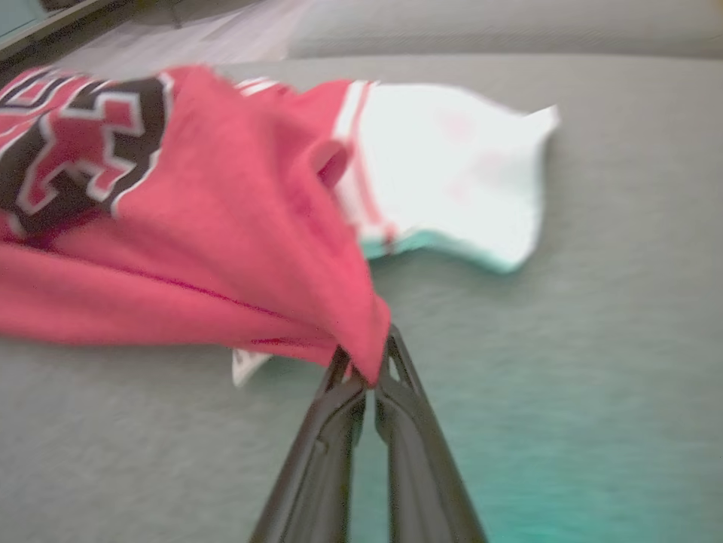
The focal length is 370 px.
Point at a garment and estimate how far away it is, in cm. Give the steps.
Location: (138, 227)
Endpoints: (147, 343), (182, 67)
Size in the image = √((182 - 147)² + (343 - 67)²) = 278 px
True size ≈ 11.3 cm
Distance from the camera = focal length · true size / size in the image = 370 · 11.3 / 278 = 15.0 cm
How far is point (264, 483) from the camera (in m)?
0.123
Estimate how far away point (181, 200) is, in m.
0.138
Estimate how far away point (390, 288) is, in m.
0.161
